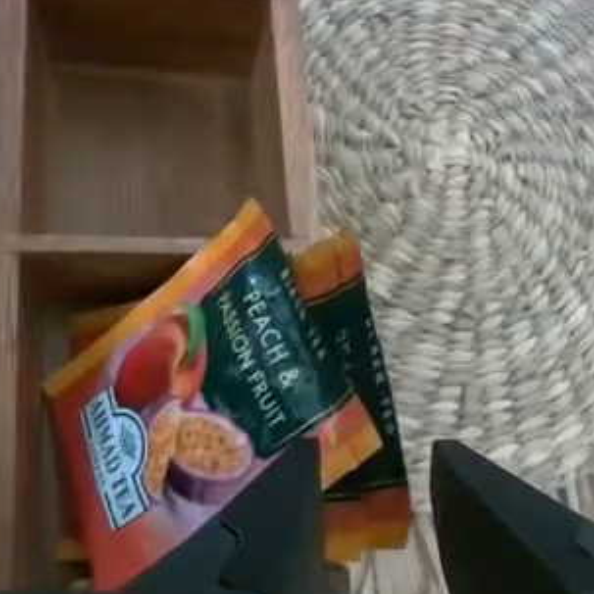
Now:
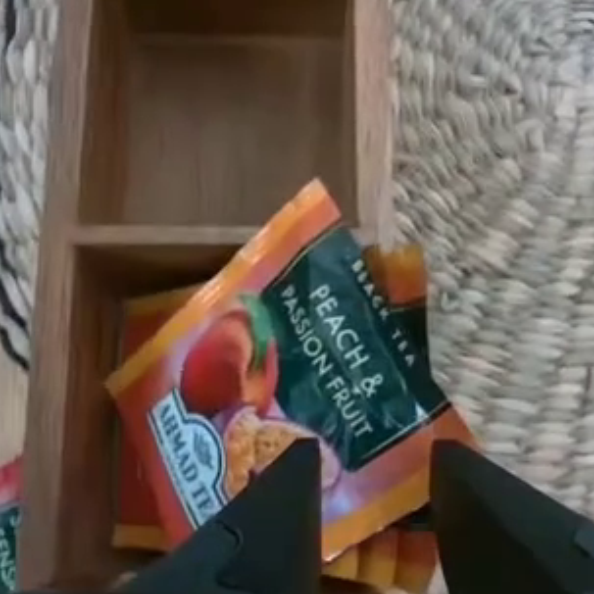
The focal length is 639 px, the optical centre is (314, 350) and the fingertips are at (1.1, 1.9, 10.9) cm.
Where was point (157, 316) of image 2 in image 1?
[99, 323]
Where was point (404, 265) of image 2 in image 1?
[340, 253]
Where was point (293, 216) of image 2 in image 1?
[236, 229]
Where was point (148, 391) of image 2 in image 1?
[84, 390]
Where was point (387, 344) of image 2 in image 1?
[304, 341]
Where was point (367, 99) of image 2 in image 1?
[291, 124]
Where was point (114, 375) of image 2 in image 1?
[53, 377]
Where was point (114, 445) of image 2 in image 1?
[44, 443]
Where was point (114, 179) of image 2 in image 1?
[38, 194]
